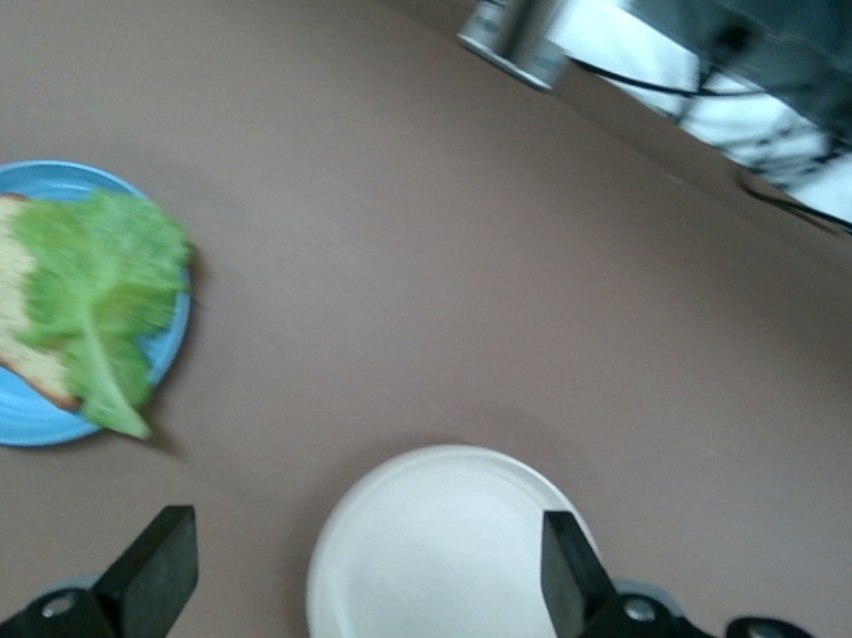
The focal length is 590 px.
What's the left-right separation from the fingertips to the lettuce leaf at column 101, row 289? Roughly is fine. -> 19 centimetres left.
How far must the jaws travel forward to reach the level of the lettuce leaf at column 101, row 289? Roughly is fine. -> 23 centimetres.
